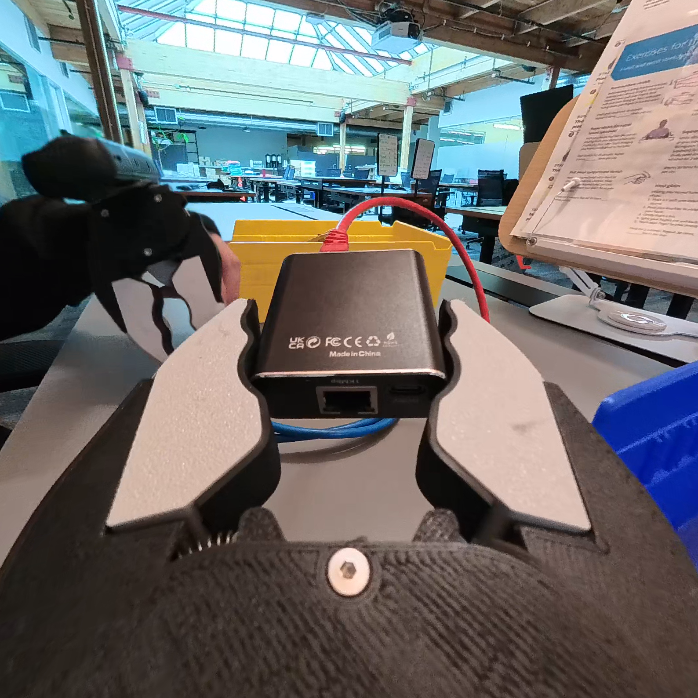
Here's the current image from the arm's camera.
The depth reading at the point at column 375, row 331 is 101mm.
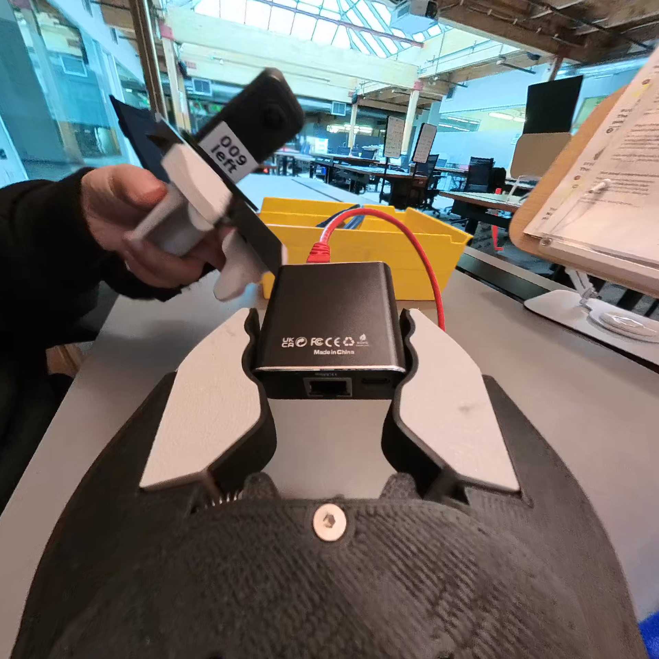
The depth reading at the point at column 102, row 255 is 215mm.
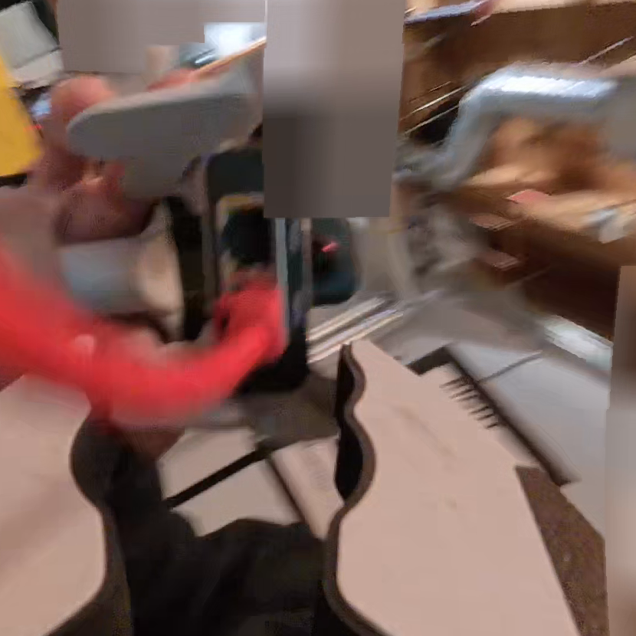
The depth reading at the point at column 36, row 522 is 73mm.
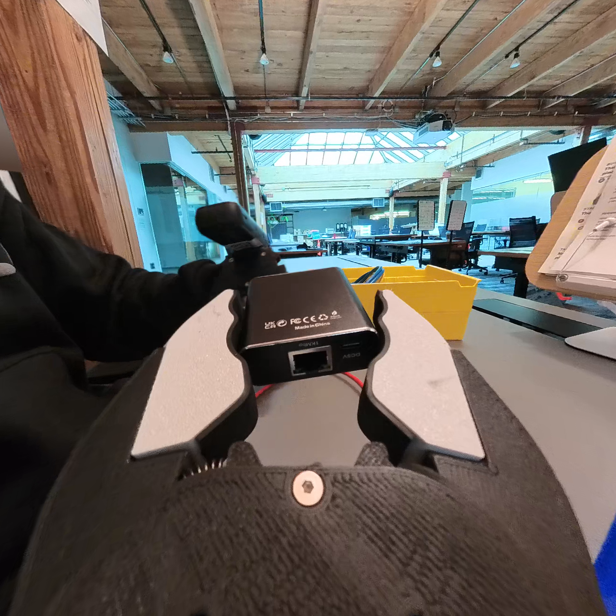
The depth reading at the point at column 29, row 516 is 179mm.
